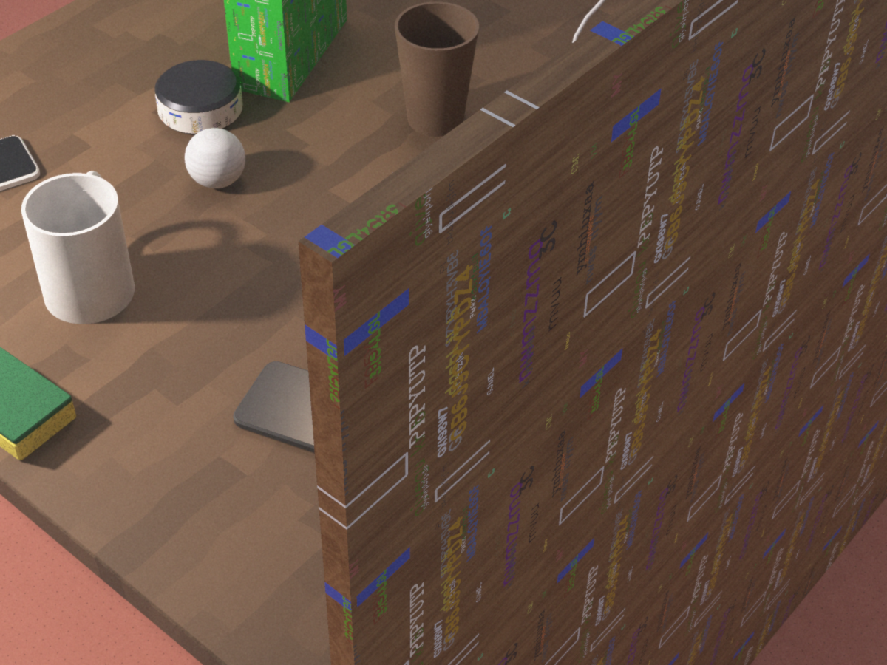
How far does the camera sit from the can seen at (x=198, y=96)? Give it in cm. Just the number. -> 145
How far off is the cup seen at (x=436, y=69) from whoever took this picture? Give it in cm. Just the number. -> 140
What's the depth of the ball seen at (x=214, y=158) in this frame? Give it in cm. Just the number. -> 137
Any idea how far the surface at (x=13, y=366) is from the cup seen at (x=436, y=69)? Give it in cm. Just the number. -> 48
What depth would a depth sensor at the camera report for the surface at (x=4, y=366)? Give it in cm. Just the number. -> 121
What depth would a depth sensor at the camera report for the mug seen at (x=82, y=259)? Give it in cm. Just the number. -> 123
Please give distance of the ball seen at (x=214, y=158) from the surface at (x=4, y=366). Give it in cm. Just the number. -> 29
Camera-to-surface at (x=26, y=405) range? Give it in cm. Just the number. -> 118
